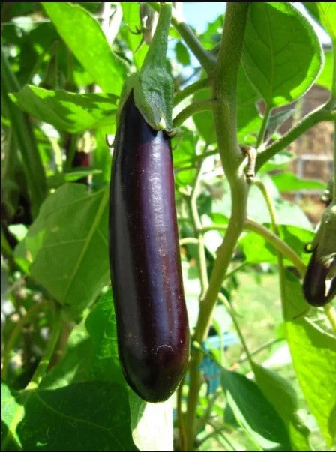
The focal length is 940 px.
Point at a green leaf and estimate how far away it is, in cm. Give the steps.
Pixel: (69, 246)
Edge pixels: (69, 312), (73, 184)
Size in pixels = sqrt((73 - 69)**2 + (312 - 184)**2) = 128 px
Physical size ~ 11.2 cm
Distance from the camera = focal length * physical size / size in pixels = 940 * 11.2 / 128 = 82.2 cm
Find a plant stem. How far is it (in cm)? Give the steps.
Pixel: (199, 234)
Edge pixels: (199, 165), (202, 298)
Size in pixels = sqrt((202 - 199)**2 + (298 - 165)**2) = 133 px
Physical size ~ 11.9 cm
Distance from the camera = focal length * physical size / size in pixels = 940 * 11.9 / 133 = 84.1 cm
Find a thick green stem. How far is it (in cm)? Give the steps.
Pixel: (234, 179)
Edge pixels: (192, 449), (240, 5)
Size in pixels = sqrt((240 - 192)**2 + (449 - 5)**2) = 447 px
Physical size ~ 30.7 cm
Distance from the camera = focal length * physical size / size in pixels = 940 * 30.7 / 447 = 64.6 cm
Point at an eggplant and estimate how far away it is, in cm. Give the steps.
Pixel: (147, 260)
Edge pixels: (131, 91), (156, 399)
Size in pixels = sqrt((156 - 131)**2 + (399 - 91)**2) = 309 px
Physical size ~ 18.8 cm
Distance from the camera = focal length * physical size / size in pixels = 940 * 18.8 / 309 = 57.2 cm
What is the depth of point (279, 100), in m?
0.725
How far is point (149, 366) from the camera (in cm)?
57.2
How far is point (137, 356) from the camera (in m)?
0.570
